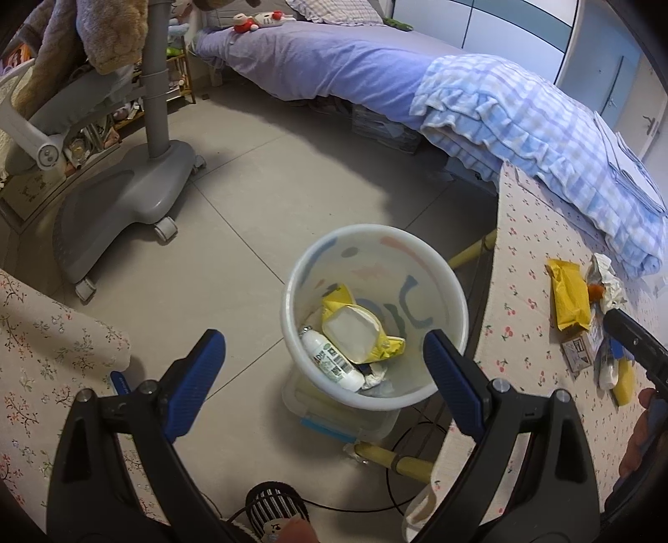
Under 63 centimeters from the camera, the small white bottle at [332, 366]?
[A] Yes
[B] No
A
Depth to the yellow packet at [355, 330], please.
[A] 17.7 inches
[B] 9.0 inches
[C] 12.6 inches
C
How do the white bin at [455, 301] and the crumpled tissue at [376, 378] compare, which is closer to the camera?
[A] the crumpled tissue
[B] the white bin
B
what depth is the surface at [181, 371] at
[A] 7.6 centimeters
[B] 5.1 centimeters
A
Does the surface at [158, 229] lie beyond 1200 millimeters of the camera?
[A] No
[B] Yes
A
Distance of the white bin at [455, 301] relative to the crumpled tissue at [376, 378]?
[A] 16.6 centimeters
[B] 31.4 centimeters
A
